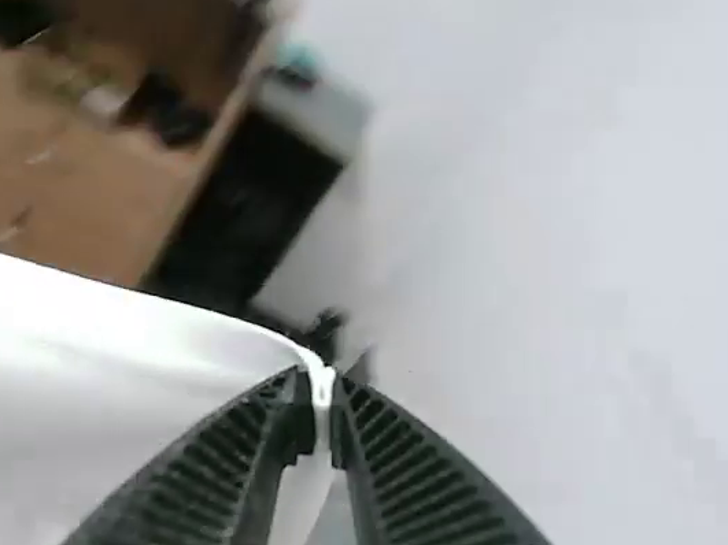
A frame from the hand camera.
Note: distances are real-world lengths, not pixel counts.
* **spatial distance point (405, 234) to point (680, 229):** 64.1 centimetres
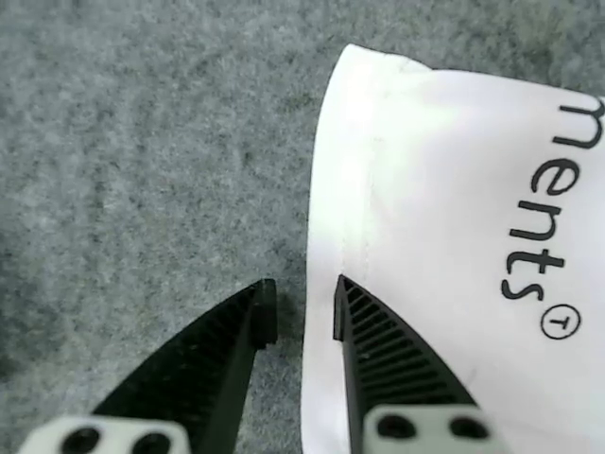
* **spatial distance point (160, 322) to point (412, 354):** 7.8 centimetres
